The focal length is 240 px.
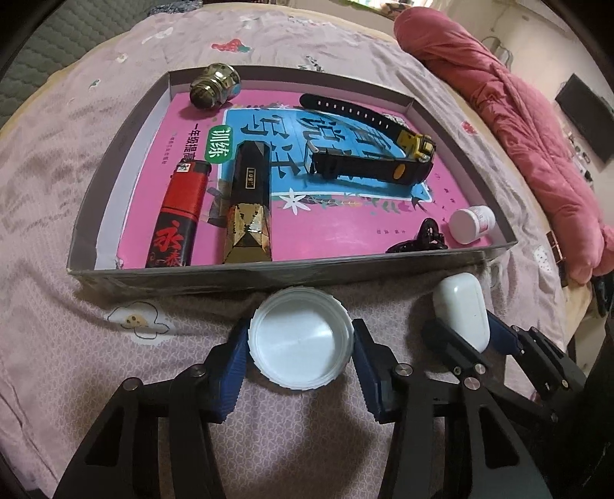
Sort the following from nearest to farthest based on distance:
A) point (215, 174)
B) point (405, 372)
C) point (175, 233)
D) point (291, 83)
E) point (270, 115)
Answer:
point (405, 372) < point (175, 233) < point (215, 174) < point (270, 115) < point (291, 83)

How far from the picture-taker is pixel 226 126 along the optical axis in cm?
16.3

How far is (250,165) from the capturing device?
0.388 feet

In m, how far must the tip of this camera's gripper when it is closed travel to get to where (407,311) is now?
0.070

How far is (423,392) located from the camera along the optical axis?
61 millimetres

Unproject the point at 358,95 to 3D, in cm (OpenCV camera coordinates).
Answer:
(6.7, -20.2, 22.8)

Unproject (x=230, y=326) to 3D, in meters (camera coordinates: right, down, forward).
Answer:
(-0.037, 0.032, 0.112)

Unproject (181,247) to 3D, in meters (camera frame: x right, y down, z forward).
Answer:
(-0.058, -0.008, 0.102)

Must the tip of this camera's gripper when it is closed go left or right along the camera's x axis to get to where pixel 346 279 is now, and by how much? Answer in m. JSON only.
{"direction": "right", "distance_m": 0.023}

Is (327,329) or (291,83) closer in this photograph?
(327,329)

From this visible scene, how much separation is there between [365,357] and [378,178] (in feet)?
0.407

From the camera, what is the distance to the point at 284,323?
4.36 inches

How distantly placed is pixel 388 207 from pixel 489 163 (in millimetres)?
337

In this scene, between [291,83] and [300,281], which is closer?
[300,281]

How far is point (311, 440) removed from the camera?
95mm

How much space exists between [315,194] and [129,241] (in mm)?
116

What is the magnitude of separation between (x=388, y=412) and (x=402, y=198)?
0.152 metres

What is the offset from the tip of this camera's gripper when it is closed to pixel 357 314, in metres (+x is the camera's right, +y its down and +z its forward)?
(0.032, -0.005, 0.003)

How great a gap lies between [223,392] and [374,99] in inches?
12.61

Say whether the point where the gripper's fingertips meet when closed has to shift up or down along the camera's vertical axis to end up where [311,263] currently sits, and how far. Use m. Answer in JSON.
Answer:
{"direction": "up", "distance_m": 0.035}

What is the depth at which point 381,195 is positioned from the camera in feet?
0.531

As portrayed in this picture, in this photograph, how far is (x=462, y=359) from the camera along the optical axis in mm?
100

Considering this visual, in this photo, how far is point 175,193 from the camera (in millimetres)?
113

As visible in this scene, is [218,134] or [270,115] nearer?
[218,134]

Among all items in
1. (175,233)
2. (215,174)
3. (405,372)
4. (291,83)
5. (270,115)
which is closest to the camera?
(405,372)

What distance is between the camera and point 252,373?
10.6 centimetres

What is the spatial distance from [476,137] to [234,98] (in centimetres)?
43.8
